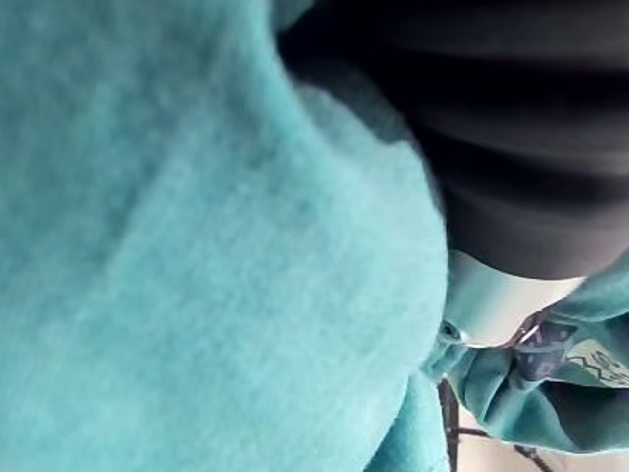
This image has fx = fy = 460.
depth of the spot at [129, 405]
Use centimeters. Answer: 5.7 cm
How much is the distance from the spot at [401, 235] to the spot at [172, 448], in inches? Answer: 1.7 in
